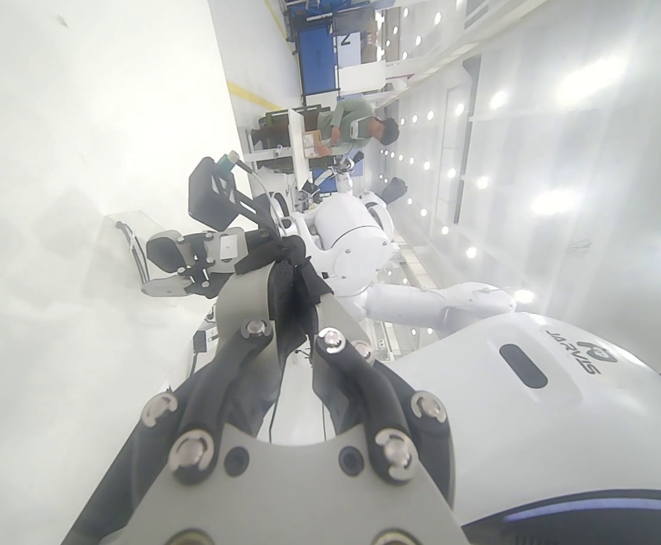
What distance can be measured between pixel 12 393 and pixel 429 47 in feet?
23.75

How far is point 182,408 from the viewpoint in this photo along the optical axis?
0.231ft

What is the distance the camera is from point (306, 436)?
36.0 centimetres

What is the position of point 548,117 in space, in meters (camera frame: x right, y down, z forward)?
(3.227, -2.330, 4.432)

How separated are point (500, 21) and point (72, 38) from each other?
6.39 m

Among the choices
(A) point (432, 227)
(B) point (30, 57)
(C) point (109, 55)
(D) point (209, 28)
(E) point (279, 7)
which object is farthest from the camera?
(A) point (432, 227)

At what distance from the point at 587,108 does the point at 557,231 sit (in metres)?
1.66

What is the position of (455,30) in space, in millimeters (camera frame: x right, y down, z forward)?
(2178, -4321, 5038)

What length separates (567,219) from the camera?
14.334ft

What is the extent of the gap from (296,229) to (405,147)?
7.29m

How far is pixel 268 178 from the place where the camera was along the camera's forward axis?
2.84 meters

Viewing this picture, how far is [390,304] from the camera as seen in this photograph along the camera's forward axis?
0.65m

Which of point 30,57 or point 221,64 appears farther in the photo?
point 221,64

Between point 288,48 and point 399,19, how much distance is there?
2452 millimetres

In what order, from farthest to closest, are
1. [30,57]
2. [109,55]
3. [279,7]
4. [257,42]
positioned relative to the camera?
[279,7]
[257,42]
[109,55]
[30,57]

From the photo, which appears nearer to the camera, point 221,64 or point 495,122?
point 221,64

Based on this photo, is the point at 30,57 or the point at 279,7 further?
the point at 279,7

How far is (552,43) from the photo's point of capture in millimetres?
4294

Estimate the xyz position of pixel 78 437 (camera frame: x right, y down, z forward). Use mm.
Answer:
(-243, 159, 229)

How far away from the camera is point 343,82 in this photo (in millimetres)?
5449

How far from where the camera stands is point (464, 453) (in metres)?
0.33

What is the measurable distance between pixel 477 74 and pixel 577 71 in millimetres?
1675

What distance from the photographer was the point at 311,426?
37.1 centimetres
